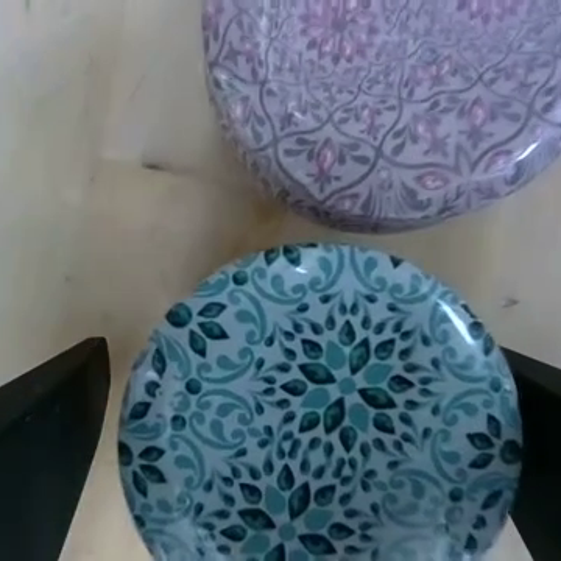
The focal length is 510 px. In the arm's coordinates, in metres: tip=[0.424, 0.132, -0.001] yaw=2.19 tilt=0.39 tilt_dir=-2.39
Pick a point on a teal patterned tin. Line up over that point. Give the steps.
Teal patterned tin: pixel (315, 405)
Where the gripper would land: (294, 364)
Error right in the picture ≈ 0.001 m
Error up in the picture ≈ -0.001 m
Picture right, in the arm's axes = (cos(yaw), sin(yaw)) = (cos(2.19), sin(2.19)) = (-0.580, 0.814)
Picture up, in the arm's axes = (-sin(yaw), cos(yaw)) = (-0.814, -0.580)
Move = error right × picture right + error up × picture up = 0.001 × (-0.580, 0.814) + (-0.001) × (-0.814, -0.580) = (0.000, 0.001) m
New position = tip + move = (0.424, 0.132) + (0.000, 0.001) = (0.424, 0.133) m
Length of the move = √(0.000² + 0.001²) = 0.001 m
Lined up before moving (within 0.02 m)? 0.001 < 0.02, so yes
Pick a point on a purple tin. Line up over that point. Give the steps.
Purple tin: pixel (410, 102)
Where the gripper would land: (294, 364)
Error right in the picture ≈ 0.015 m
Error up in the picture ≈ 0.043 m
Picture right, in the arm's axes = (cos(yaw), sin(yaw)) = (cos(2.19), sin(2.19)) = (-0.580, 0.814)
Picture up, in the arm's axes = (-sin(yaw), cos(yaw)) = (-0.814, -0.580)
Move = error right × picture right + error up × picture up = 0.015 × (-0.580, 0.814) + 0.043 × (-0.814, -0.580) = (-0.044, -0.013) m
New position = tip + move = (0.424, 0.132) + (-0.044, -0.013) = (0.380, 0.119) m
Length of the move = √((-0.044)² + (-0.013)²) = 0.046 m
Lined up before moving (within 0.02 m)? 0.046 ≥ 0.02, so no
